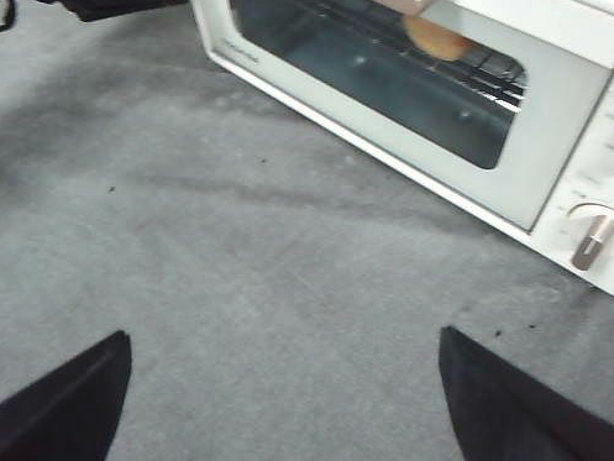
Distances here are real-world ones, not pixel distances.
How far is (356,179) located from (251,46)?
0.136 m

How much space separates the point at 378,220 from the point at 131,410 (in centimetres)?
21.2

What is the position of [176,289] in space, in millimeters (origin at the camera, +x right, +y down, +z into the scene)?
(-93, 42, 394)

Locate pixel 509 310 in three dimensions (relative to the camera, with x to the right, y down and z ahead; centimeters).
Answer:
(13.1, 5.2, 37.0)

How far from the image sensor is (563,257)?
34.4cm

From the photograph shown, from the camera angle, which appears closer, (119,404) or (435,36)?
(119,404)

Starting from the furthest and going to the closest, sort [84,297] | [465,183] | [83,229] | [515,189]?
1. [83,229]
2. [84,297]
3. [465,183]
4. [515,189]

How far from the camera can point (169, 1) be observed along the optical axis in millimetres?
434

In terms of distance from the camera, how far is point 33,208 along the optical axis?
0.439 meters

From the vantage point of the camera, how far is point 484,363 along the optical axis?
0.104m

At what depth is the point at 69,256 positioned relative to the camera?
415 mm

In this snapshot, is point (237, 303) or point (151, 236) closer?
point (237, 303)

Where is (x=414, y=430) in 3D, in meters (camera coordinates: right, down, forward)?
(0.063, 0.118, 0.337)

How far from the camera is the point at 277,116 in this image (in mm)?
471

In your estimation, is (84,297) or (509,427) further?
(84,297)

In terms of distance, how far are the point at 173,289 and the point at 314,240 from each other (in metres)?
0.107

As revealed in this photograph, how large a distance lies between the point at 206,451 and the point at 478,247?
0.224 metres

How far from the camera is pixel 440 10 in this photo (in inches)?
10.94

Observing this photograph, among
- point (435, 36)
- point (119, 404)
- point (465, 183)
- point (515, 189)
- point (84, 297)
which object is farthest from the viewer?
point (84, 297)

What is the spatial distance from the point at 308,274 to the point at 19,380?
0.205 m

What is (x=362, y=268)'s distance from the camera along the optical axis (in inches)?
15.48

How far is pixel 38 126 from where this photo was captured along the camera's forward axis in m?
0.484

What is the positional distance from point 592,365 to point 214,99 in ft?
1.148
